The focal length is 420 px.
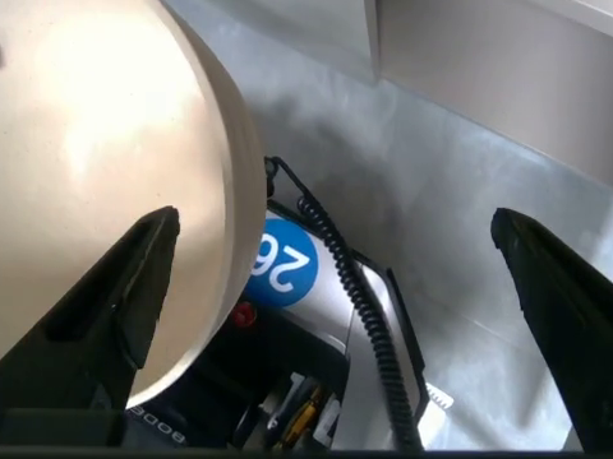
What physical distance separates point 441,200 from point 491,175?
0.081m

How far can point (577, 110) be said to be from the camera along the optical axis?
0.493 metres

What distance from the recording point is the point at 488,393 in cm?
64.7

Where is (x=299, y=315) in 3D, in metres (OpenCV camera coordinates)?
(-0.008, 0.097, 0.468)

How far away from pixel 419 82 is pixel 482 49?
0.271 ft

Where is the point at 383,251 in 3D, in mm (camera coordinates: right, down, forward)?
(123, 36, 665)

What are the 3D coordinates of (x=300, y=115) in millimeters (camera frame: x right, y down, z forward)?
(-9, -184, 672)

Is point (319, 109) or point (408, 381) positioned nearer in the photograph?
point (408, 381)

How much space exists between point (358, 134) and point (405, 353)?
351 millimetres

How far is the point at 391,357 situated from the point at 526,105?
34.5 centimetres

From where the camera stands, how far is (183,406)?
0.479 m

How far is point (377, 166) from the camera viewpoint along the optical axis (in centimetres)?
65.4

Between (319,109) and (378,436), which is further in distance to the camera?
(319,109)

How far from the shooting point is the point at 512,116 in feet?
1.675

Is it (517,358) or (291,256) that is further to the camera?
(517,358)

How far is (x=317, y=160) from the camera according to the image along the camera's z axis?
0.673 metres

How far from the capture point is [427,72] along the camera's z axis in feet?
1.723

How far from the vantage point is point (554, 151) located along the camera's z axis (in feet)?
1.653

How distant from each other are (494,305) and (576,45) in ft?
1.203

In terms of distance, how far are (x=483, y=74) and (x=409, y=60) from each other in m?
0.092

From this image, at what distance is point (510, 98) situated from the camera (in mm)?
509
